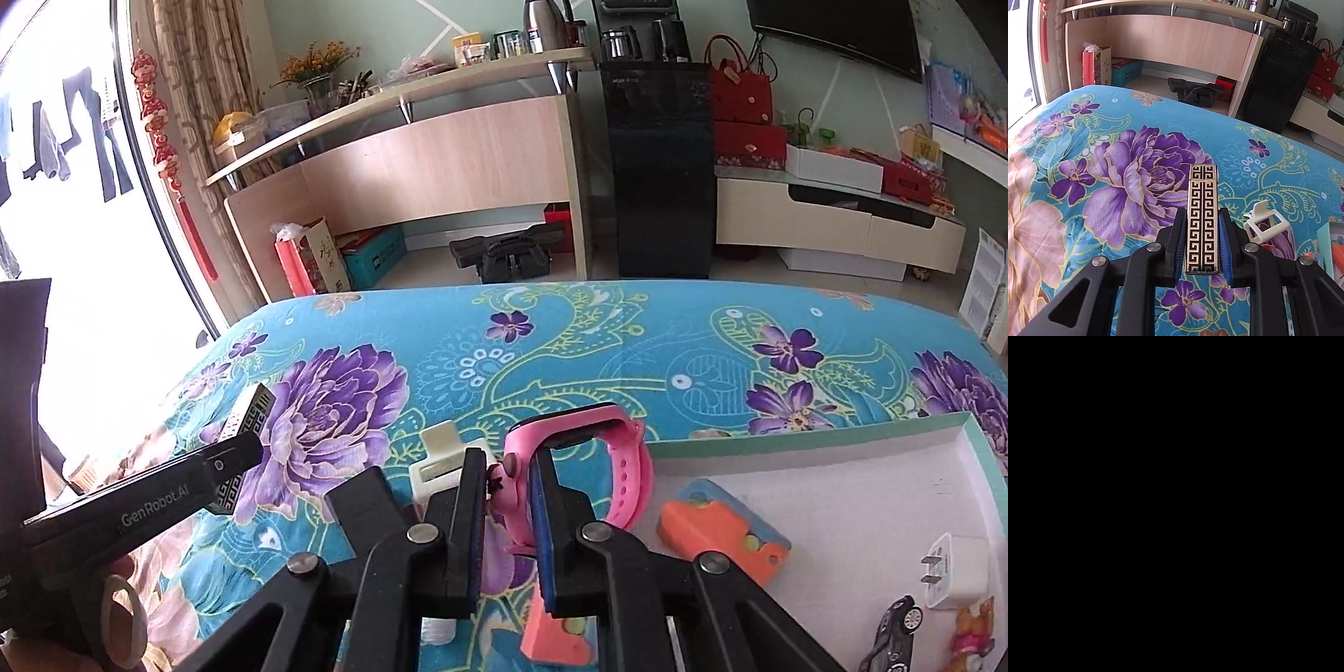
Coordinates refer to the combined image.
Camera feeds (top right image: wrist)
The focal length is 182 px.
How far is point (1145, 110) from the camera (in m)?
0.344
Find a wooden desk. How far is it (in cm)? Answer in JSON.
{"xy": [1168, 42], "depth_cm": 113.2}
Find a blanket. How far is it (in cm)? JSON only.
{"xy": [1049, 193], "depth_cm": 17.5}
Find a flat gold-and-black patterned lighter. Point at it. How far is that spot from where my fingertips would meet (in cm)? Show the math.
Where the fingertips would meet: pixel (1200, 212), depth ~ 13.1 cm
Flat gold-and-black patterned lighter: pixel (1201, 220), depth ~ 11.3 cm
Forward = object depth - fingertip depth = 11.3 - 13.1 = -1.8 cm
Right of the fingertips ~ 0.1 cm
Down from the fingertips ~ 0.0 cm
Straight-line distance = sqrt(forward**2 + right**2 + down**2) = sqrt((-1.8)**2 + 0.1**2 + 0.0**2) = 1.8 cm
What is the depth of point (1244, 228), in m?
0.208
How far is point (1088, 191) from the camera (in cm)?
20.0
